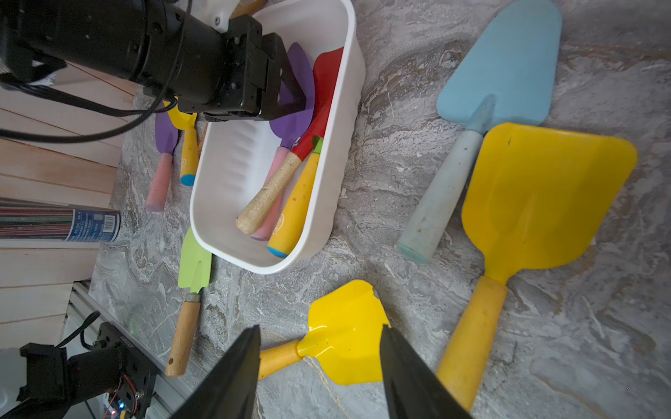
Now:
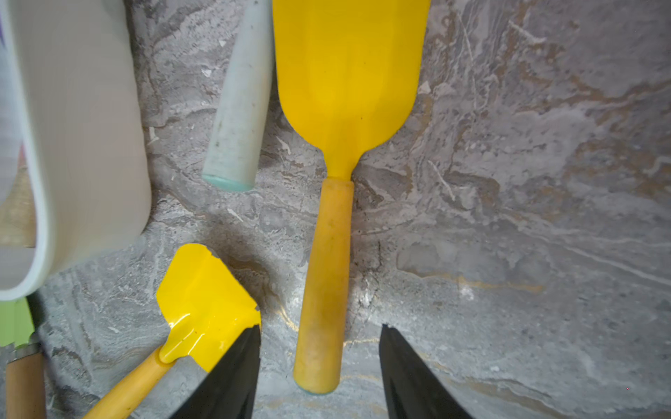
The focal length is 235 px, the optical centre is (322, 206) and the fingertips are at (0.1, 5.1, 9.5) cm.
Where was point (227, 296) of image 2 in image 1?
[367, 328]
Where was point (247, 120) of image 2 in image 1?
[442, 221]
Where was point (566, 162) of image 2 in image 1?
out of view
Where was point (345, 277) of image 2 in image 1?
[486, 359]
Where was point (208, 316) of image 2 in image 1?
[342, 335]
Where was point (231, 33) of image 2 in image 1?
[428, 151]
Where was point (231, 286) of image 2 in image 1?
[375, 322]
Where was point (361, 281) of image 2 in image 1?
[490, 367]
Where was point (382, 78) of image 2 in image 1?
[555, 224]
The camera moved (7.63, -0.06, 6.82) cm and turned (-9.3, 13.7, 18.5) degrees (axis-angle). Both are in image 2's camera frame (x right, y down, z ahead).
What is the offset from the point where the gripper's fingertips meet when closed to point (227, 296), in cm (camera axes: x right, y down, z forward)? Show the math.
In image 1: (367, 328)
Lens distortion: small
With the camera's turn undone = (367, 328) rotated by (9.3, -13.7, -18.5) degrees = (337, 271)
Parallax in x = 337 - 227 = 110 px
Pixels from centre = 337 - 322 = 15 px
Depth = (focal length * move right - pixels from centre * move ahead) / parallax = (235 * 7.63 - 15 * 6.82) / 110 = (1793.05 - 102.3) / 110 = 1690.75 / 110 = 15.4 cm
Right of the camera ~ -6.2 cm
Down from the camera ~ 5.5 cm
From the fingertips = (right, down, depth) - fingertips = (-6.2, 5.5, 15.4) - (0.1, 5.1, 9.5) = (-6.3, 0.4, 5.9) cm
Between the fingers? no
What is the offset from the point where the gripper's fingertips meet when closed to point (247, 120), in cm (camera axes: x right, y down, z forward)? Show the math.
In image 1: (442, 221)
Lens distortion: small
With the camera's turn undone = (442, 221) rotated by (9.3, -13.7, -18.5) degrees = (372, 156)
Parallax in x = 372 - 247 = 125 px
Pixels from centre = 372 - 322 = 50 px
Depth = (focal length * move right - pixels from centre * move ahead) / parallax = (235 * 7.63 - 50 * 6.82) / 125 = (1793.05 - 341) / 125 = 1452.05 / 125 = 11.6 cm
Right of the camera ~ -3.7 cm
Down from the camera ~ -3.9 cm
From the fingertips = (right, down, depth) - fingertips = (-3.7, -3.9, 11.6) - (0.1, 5.1, 9.5) = (-3.8, -9.0, 2.1) cm
Between the fingers? no
